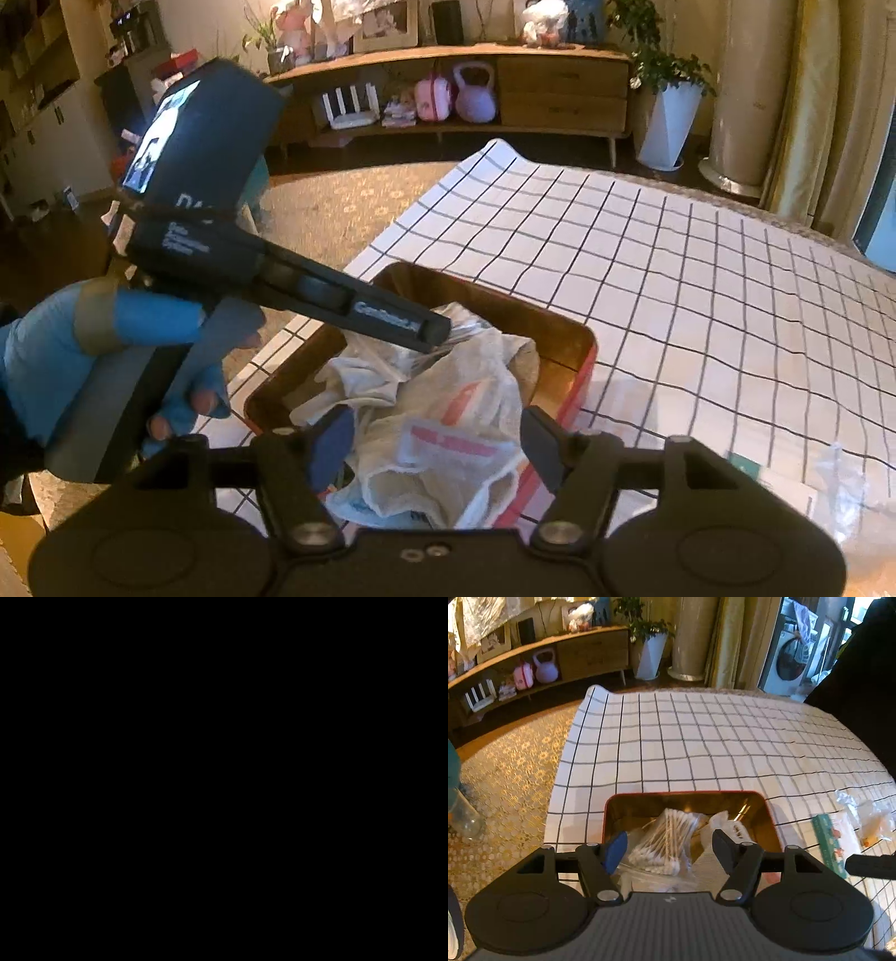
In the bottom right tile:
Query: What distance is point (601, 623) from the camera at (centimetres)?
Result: I'd estimate 121.5 cm.
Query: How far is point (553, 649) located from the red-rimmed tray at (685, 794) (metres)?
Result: I get 1.454 m.
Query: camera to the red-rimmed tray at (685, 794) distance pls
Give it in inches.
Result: I'd estimate 9.1 in.
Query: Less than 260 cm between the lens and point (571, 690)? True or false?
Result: True.
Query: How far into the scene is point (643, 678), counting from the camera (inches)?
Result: Point (643, 678) sits about 61.3 in away.
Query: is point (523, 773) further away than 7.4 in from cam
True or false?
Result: True.
